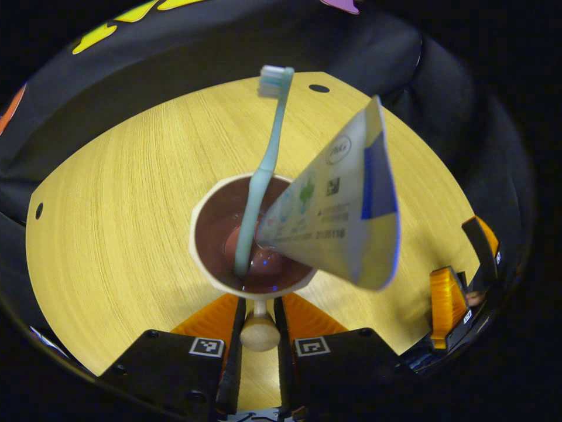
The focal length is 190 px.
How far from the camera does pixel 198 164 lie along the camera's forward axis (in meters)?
0.240

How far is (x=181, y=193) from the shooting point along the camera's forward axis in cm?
22.3

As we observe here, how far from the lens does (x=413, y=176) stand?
28.9 centimetres

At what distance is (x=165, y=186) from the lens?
0.735ft

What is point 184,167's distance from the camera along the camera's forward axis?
0.775 feet

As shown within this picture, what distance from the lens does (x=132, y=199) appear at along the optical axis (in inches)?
8.44

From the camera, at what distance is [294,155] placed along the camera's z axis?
262 millimetres

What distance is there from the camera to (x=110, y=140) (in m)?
0.244

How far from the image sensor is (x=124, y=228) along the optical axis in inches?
7.87
